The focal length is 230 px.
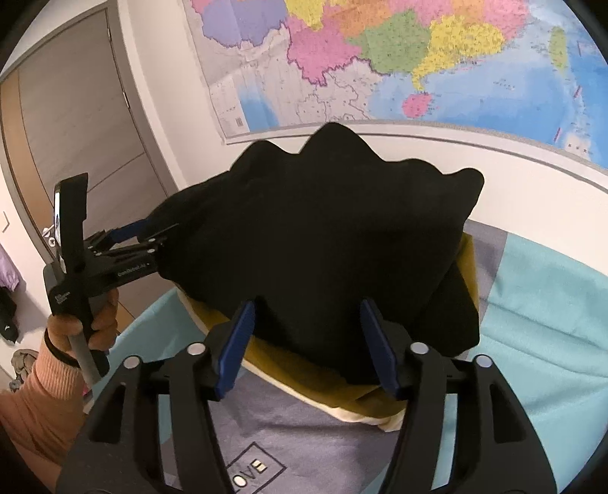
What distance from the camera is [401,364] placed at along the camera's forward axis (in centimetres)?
6.8

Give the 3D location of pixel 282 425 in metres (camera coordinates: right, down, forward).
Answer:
(-0.021, 0.155, 0.164)

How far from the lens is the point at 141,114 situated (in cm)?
81.9

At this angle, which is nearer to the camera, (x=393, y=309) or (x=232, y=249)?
(x=393, y=309)

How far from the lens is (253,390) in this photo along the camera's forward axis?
0.650 ft

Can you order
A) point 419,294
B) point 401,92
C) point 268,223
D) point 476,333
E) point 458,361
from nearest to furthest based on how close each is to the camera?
point 458,361 < point 476,333 < point 419,294 < point 268,223 < point 401,92

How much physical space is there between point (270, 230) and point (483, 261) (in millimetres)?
226

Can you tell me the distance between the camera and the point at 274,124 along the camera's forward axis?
14.86 inches

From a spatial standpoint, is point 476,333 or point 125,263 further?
point 125,263

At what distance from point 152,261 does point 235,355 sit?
0.547 feet

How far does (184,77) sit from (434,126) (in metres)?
0.678

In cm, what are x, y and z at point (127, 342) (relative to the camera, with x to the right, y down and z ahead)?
(-23.1, 12.0, 21.8)

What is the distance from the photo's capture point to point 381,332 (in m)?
0.085

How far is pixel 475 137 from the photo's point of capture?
0.163 meters

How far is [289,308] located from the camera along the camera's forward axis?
5.11 inches

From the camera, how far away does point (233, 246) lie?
165 millimetres

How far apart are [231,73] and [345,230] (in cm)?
43.2
